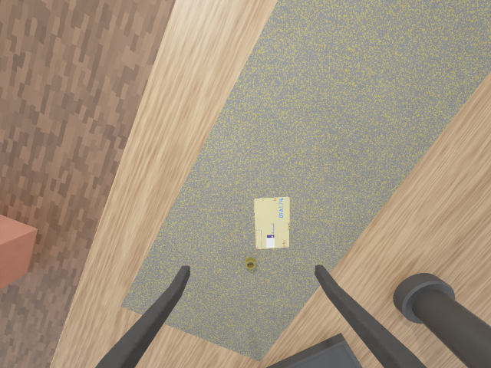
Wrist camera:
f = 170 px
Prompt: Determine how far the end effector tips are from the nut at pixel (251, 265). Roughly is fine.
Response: approximately 16 centimeters

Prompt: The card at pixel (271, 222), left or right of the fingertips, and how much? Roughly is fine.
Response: right: 4 centimeters

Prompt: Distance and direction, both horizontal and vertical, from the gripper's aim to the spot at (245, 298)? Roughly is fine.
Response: left: 0 centimeters, then down: 17 centimeters

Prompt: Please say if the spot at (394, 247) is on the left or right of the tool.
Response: right

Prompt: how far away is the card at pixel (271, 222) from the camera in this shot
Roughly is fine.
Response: approximately 27 centimeters

